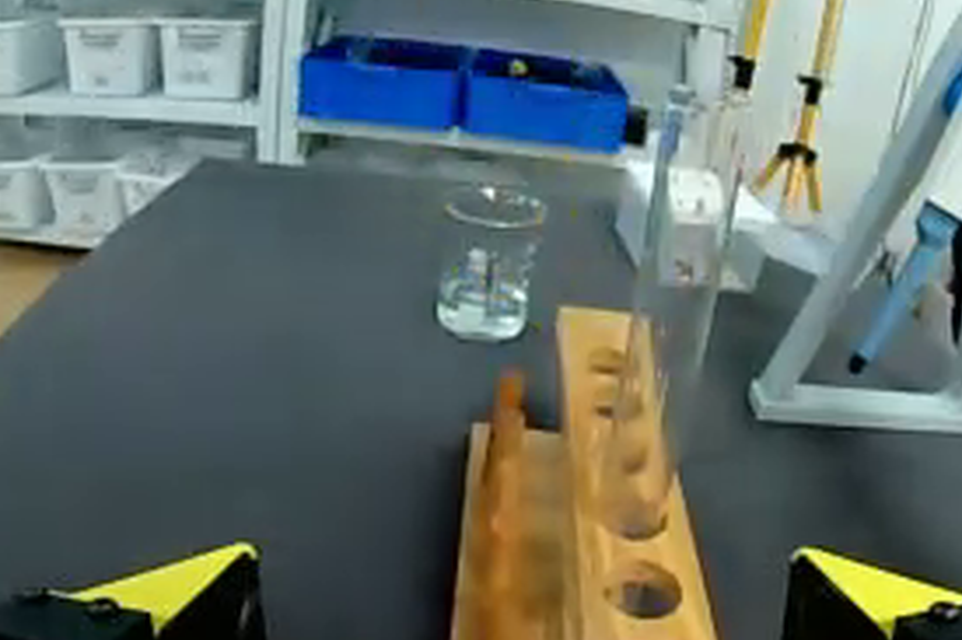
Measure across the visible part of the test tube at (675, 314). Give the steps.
Real size: about 2.1 cm
Opposite edges: (630, 305), (712, 322)
Size in pixels = sqrt((712 - 630)^2 + (322 - 305)^2) = 84 px
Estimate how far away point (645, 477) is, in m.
0.199
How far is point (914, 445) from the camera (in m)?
0.413
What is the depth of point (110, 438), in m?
0.322
